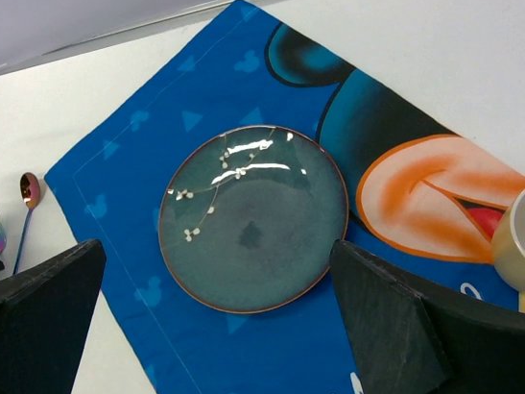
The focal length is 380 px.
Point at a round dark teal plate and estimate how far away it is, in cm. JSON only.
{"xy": [251, 218], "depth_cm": 42.5}
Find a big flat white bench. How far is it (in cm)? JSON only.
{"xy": [448, 22], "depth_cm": 43.3}
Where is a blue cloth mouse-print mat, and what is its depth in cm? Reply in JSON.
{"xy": [132, 166], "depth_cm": 52.9}
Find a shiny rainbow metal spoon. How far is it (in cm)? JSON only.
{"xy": [29, 192], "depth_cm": 57.2}
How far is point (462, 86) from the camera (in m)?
0.40
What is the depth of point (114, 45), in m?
0.65
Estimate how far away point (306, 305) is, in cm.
37.5
